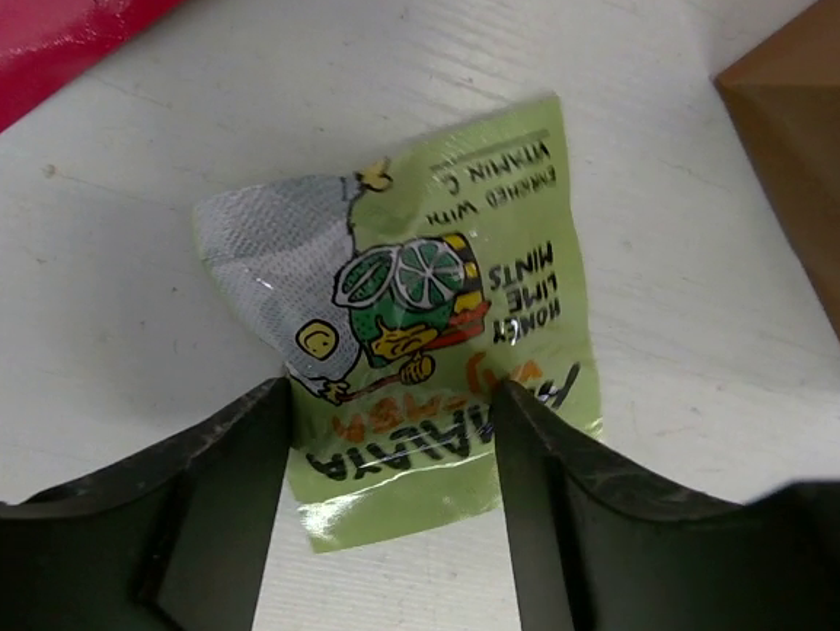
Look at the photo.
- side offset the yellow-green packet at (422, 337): right 8 mm
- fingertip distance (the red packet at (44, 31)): 107 mm
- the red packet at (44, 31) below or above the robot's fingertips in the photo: above
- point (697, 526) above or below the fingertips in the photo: below
